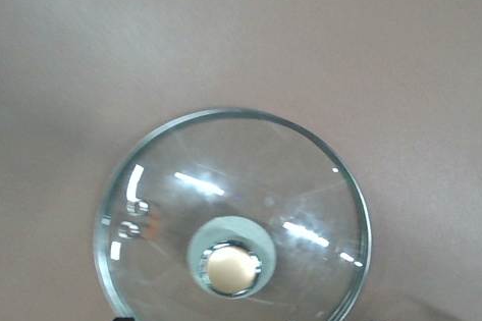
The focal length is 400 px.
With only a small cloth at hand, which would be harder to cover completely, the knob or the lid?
the lid
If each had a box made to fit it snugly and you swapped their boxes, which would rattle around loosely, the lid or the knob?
the knob
